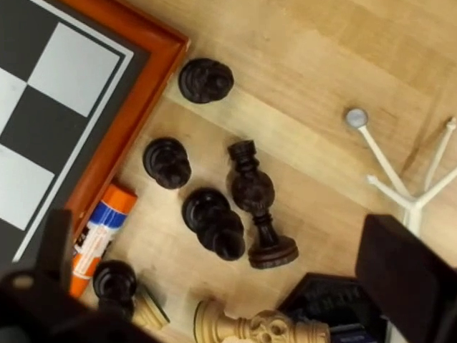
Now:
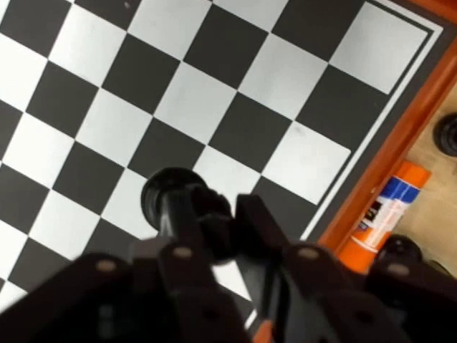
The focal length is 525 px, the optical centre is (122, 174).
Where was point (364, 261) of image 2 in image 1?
[77, 287]
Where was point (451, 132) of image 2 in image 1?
[152, 157]
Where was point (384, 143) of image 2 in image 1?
[87, 167]
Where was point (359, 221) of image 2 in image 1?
[71, 248]
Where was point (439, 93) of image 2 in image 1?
[138, 117]
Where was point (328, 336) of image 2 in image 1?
on the gripper
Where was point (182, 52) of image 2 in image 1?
out of view
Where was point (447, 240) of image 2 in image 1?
[163, 266]
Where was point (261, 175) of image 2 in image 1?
out of view
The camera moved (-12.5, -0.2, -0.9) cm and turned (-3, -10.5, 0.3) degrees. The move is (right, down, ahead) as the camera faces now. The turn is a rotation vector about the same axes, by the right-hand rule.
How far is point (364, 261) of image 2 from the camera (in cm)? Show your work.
Match in image 1: (77, 287)
Lens distortion: small
With the camera's turn undone = (77, 287) rotated by (3, 10.5, -0.3) degrees = (174, 259)
Disparity in x = 174 − 364 = -190 px
Pixels from centre = 174 − 122 = 52 px
Depth = (focal length × move right − pixels from centre × move ahead) / disparity = (525 × (-12.5) − 52 × (-0.9)) / (-190) = (-6562.5 − (-46.8)) / (-190) = -6515.7 / (-190) = 34.3 cm
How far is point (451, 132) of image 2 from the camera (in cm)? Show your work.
Match in image 1: (152, 157)
Lens distortion: small
With the camera's turn undone = (152, 157) rotated by (3, 10.5, -0.3) degrees = (251, 128)
Disparity in x = 251 − 451 = -200 px
Pixels from centre = 251 − 122 = 129 px
Depth = (focal length × move right − pixels from centre × move ahead) / disparity = (525 × (-12.5) − 129 × (-0.9)) / (-200) = (-6562.5 − (-116.1)) / (-200) = -6446.4 / (-200) = 32.2 cm
